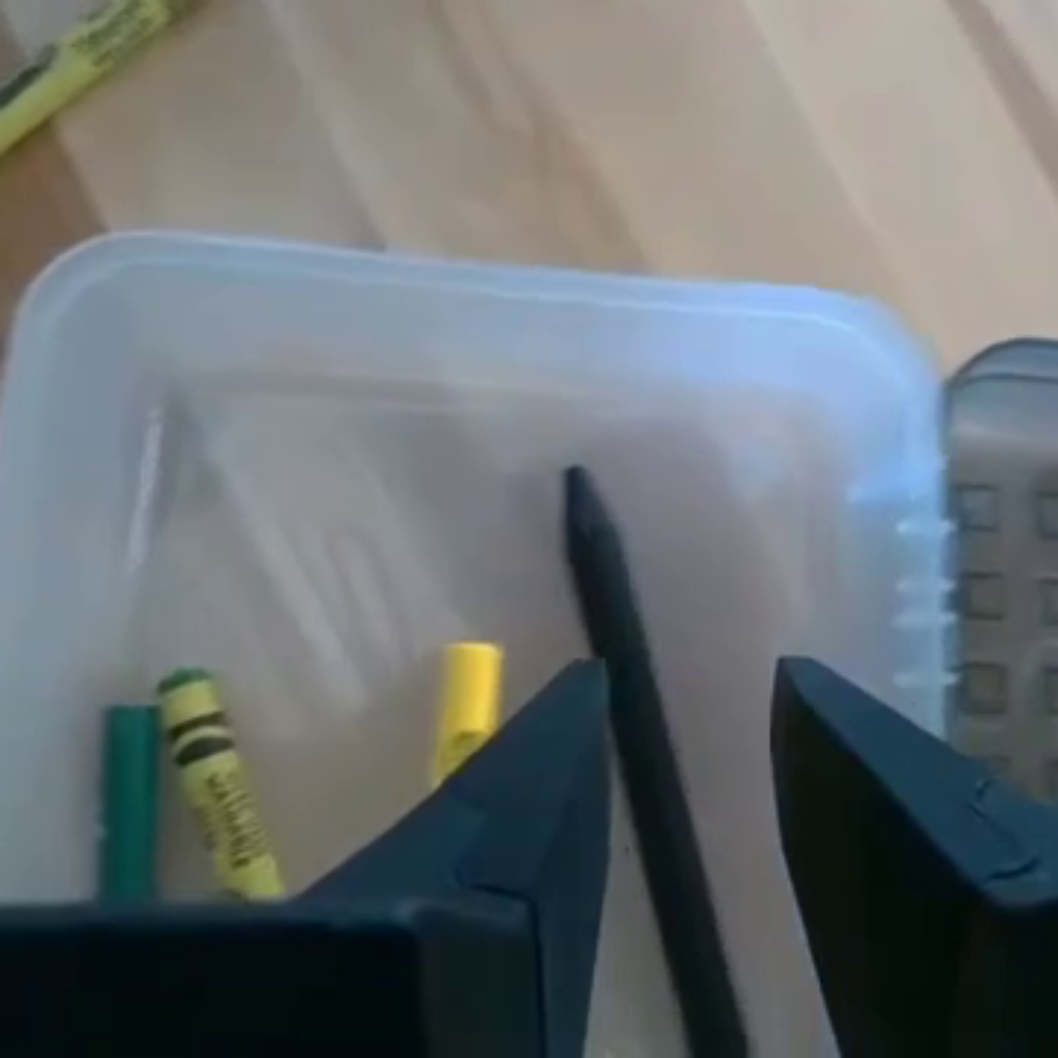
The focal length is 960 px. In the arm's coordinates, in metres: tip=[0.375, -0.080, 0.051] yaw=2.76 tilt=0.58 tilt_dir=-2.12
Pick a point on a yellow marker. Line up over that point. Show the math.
Yellow marker: at (471, 700)
Going straight down, the gripper lands at: (619, 708)
Offset right in the image ≈ -0.025 m
Offset up in the image ≈ 0.001 m
Image right, in the arm's axes = (cos(yaw), sin(yaw)) = (cos(2.76), sin(2.76)) = (-0.928, 0.372)
Image up, in the arm's axes = (-sin(yaw), cos(yaw)) = (-0.372, -0.928)
Move = offset right · image right + offset up · image up = -0.025 · (-0.928, 0.372) + 0.001 · (-0.372, -0.928) = (0.023, -0.010) m
Goal = tip + move = (0.375, -0.080) + (0.023, -0.010) = (0.398, -0.090) m
Distance to move = √(0.023² + (-0.010)²) = 0.025 m
Already lined up (within 0.02 m)? 0.025 ≥ 0.02, so no
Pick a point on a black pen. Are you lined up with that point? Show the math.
Black pen: at (612, 636)
Going straight down, the gripper lands at: (619, 708)
Offset right in the image ≈ 0.000 m
Offset up in the image ≈ 0.012 m
Image right, in the arm's axes = (cos(yaw), sin(yaw)) = (cos(2.76), sin(2.76)) = (-0.928, 0.372)
Image up, in the arm's axes = (-sin(yaw), cos(yaw)) = (-0.372, -0.928)
Move = offset right · image right + offset up · image up = 0.000 · (-0.928, 0.372) + 0.012 · (-0.372, -0.928) = (-0.004, -0.011) m
Goal = tip + move = (0.375, -0.080) + (-0.004, -0.011) = (0.371, -0.091) m
Distance to move = √((-0.004)² + (-0.011)²) = 0.012 m
Lined up (within 0.02 m)? 0.012 < 0.02, so yes
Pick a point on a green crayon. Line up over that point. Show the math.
Green crayon: at (130, 794)
Going straight down, the gripper lands at: (619, 708)
Offset right in the image ≈ -0.077 m
Offset up in the image ≈ -0.015 m
Image right, in the arm's axes = (cos(yaw), sin(yaw)) = (cos(2.76), sin(2.76)) = (-0.928, 0.372)
Image up, in the arm's axes = (-sin(yaw), cos(yaw)) = (-0.372, -0.928)
Move = offset right · image right + offset up · image up = -0.077 · (-0.928, 0.372) + (-0.015) · (-0.372, -0.928) = (0.077, -0.015) m
Goal = tip + move = (0.375, -0.080) + (0.077, -0.015) = (0.452, -0.095) m
Distance to move = √(0.077² + (-0.015)²) = 0.078 m
Already lined up (within 0.02 m)? 0.078 ≥ 0.02, so no
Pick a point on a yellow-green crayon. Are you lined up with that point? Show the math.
Yellow-green crayon: at (216, 780)
Going straight down, the gripper lands at: (619, 708)
Offset right in the image ≈ -0.064 m
Offset up in the image ≈ -0.013 m
Image right, in the arm's axes = (cos(yaw), sin(yaw)) = (cos(2.76), sin(2.76)) = (-0.928, 0.372)
Image up, in the arm's axes = (-sin(yaw), cos(yaw)) = (-0.372, -0.928)
Move = offset right · image right + offset up · image up = -0.064 · (-0.928, 0.372) + (-0.013) · (-0.372, -0.928) = (0.064, -0.012) m
Goal = tip + move = (0.375, -0.080) + (0.064, -0.012) = (0.439, -0.092) m
Distance to move = √(0.064² + (-0.012)²) = 0.065 m
Lined up (within 0.02 m)? 0.065 ≥ 0.02, so no
